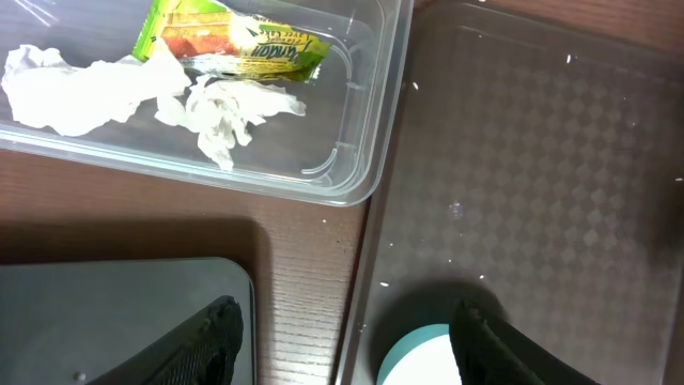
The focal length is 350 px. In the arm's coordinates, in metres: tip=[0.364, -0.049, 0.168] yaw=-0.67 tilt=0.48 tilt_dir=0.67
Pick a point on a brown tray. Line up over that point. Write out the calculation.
Brown tray: at (526, 219)
Going straight down, the gripper lands at: (315, 238)
Gap right in the picture ≈ 0.174 m
Gap up in the picture ≈ 0.017 m
Picture right, in the arm's axes = (cos(yaw), sin(yaw)) = (cos(-0.67), sin(-0.67)) = (0.784, -0.621)
Picture up, in the arm's axes = (-sin(yaw), cos(yaw)) = (0.621, 0.784)
Move = gap right × picture right + gap up × picture up = 0.174 × (0.784, -0.621) + 0.017 × (0.621, 0.784) = (0.147, -0.095) m
Goal = tip + move = (0.364, -0.049) + (0.147, -0.095) = (0.511, -0.144) m
Length of the move = √(0.147² + (-0.095)²) = 0.175 m
Already lined up (within 0.02 m)? 0.175 ≥ 0.02, so no
